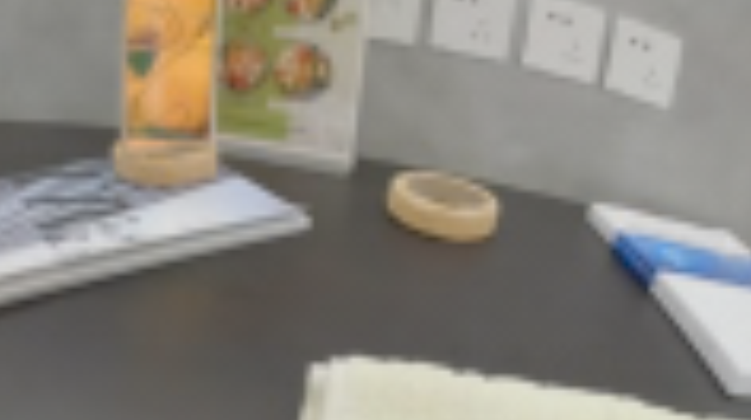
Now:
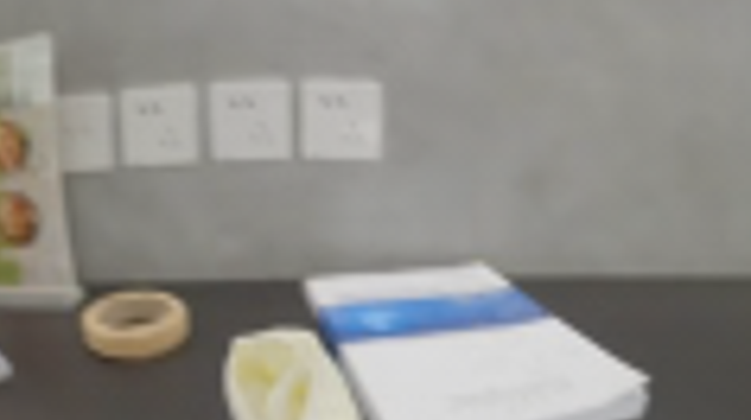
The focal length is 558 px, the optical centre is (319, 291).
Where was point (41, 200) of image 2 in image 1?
[336, 57]
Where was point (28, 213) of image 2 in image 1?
[317, 67]
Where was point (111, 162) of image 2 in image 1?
[414, 38]
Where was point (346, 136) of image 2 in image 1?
[646, 79]
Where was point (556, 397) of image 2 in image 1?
out of view
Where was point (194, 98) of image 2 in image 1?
out of view
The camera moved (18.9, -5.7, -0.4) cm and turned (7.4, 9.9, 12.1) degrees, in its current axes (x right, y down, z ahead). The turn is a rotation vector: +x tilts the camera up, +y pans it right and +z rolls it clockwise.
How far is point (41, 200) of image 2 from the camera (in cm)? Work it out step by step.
In image 1: (336, 57)
Lens distortion: too large to triangulate
Depth ≈ 55.7 cm
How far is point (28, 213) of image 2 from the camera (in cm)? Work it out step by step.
In image 1: (317, 67)
Lens distortion: too large to triangulate
Depth ≈ 56.3 cm
